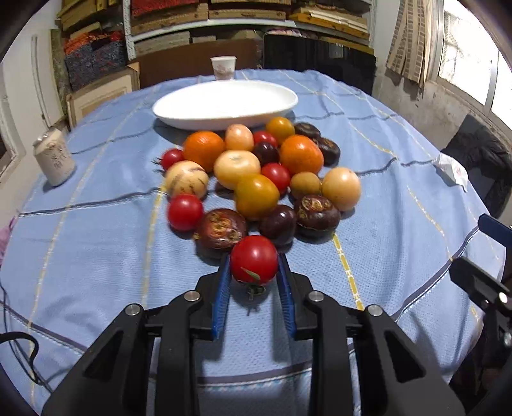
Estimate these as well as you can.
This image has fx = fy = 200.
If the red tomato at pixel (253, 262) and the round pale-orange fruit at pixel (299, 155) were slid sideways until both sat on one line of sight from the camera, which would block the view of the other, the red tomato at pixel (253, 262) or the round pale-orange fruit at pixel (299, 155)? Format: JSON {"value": "the red tomato"}
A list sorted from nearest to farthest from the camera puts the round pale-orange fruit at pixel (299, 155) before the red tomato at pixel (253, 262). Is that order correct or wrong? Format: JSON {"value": "wrong"}
